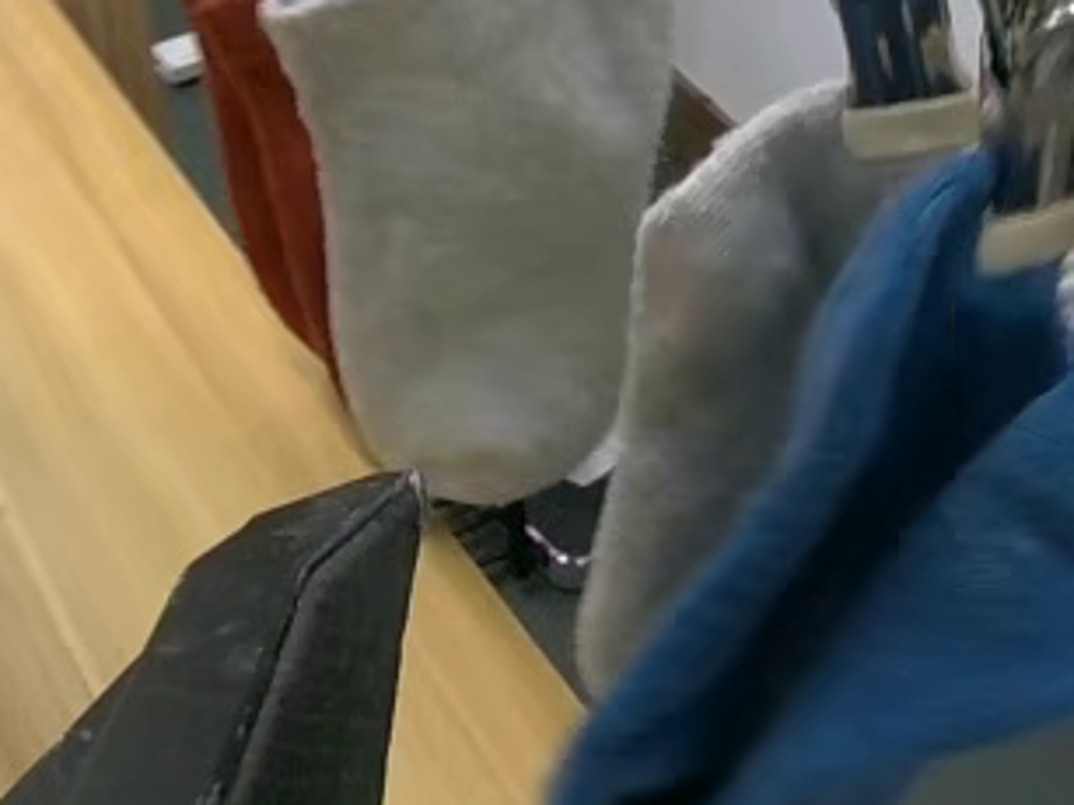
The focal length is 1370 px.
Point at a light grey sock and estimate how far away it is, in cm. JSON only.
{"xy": [477, 71], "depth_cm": 30.7}
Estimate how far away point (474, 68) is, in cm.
30.6
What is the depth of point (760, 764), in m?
0.223
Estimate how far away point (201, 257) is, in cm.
46.0
